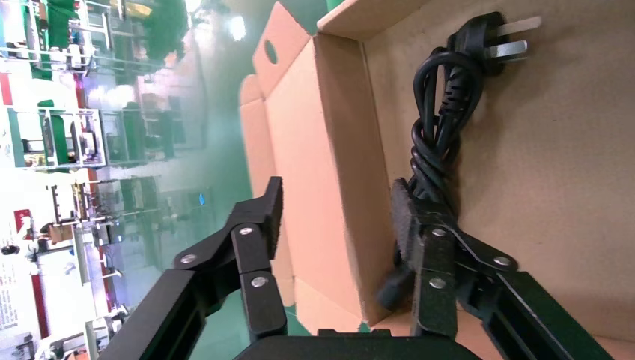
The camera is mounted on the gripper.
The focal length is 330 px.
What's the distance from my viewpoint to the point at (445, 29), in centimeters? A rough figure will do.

22cm

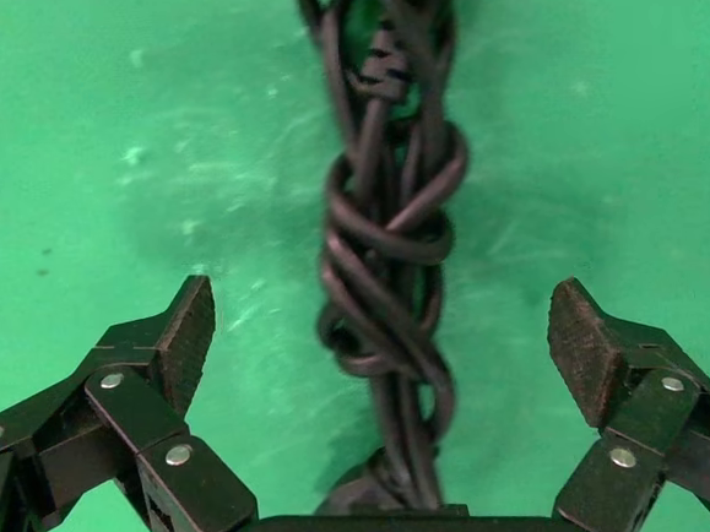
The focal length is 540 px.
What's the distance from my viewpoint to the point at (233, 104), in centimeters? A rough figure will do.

17cm

